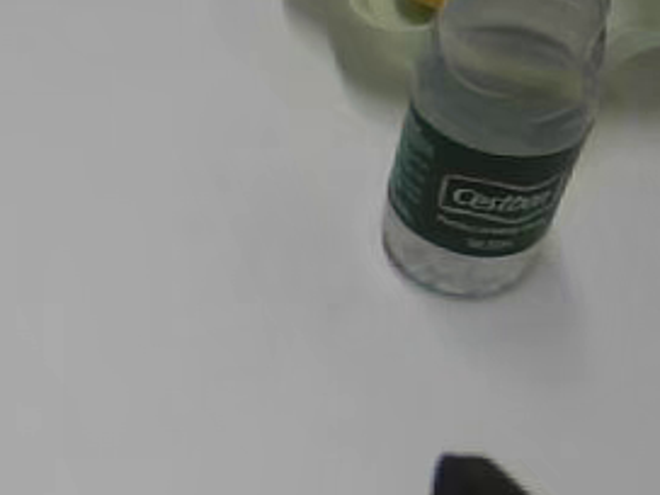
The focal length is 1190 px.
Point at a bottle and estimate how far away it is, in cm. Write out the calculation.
Pixel: (503, 100)
Opposite edges: (432, 39), (598, 94)
Span in pixels = sqrt((598 - 432)**2 + (94 - 39)**2) = 175 px
Physical span ~ 5.8 cm
Depth = focal length * physical span / span in pixels = 1190 * 5.8 / 175 = 39.4 cm
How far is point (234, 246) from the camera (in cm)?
46.7
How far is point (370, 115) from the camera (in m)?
0.525
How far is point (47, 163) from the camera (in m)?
0.494
